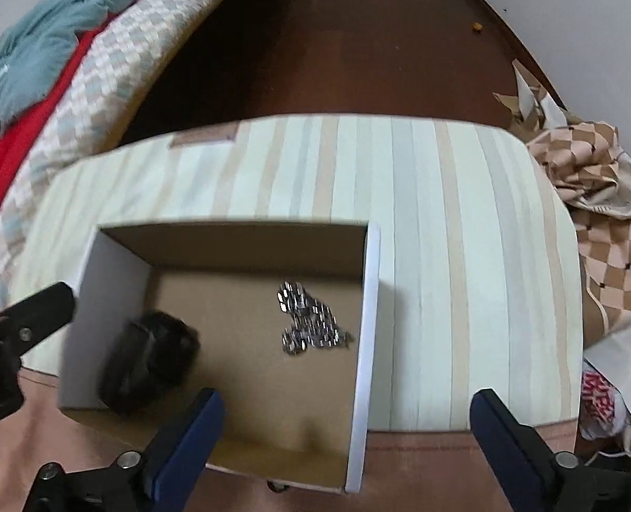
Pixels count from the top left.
How far does the black watch at (150, 361) lie from the point of view of this shot in millimetres? Format: JSON

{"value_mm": 167}

How far does pixel (412, 97) lie from the point of view of this shot in millimetres? Format: JSON

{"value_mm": 903}

How far does the striped table cover at (454, 260) lie from the point of view of this shot in millimetres? Format: JSON

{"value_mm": 204}

How far does the open cardboard box at (367, 334) lie from the point of view of this shot in millimetres? Format: JSON

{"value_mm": 126}

How far does the checkered cloth at (606, 218) lie from the point of view of this shot in millimetres? Format: JSON

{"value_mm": 428}

How far does pixel (289, 180) lie from the point of view of this shot in millimetres? Format: JSON

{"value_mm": 250}

If I'm looking through this camera, how far away is pixel (402, 60) in millimetres? Format: JSON

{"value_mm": 995}

